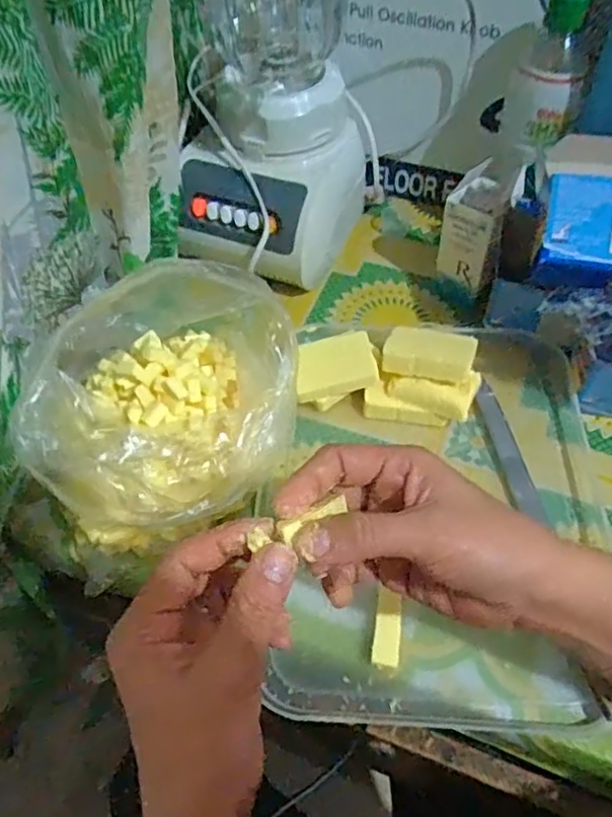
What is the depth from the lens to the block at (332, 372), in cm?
48.6
